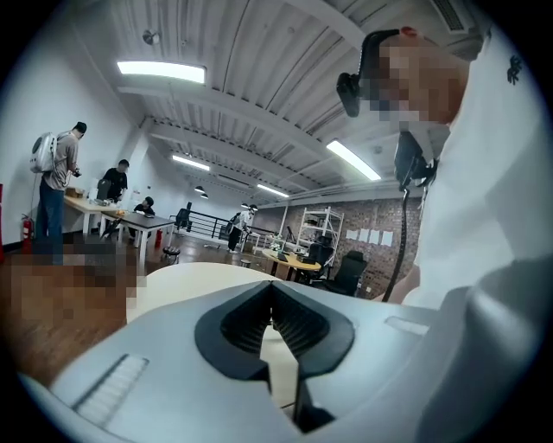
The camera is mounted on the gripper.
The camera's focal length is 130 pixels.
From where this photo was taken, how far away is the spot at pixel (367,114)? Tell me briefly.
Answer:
About 1.01m.
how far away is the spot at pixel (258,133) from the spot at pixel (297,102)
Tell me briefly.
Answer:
Somewhere around 1.01m.
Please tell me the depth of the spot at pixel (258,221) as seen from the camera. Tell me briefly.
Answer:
3.98m or so.
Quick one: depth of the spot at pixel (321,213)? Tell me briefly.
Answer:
Depth: 2.48m.
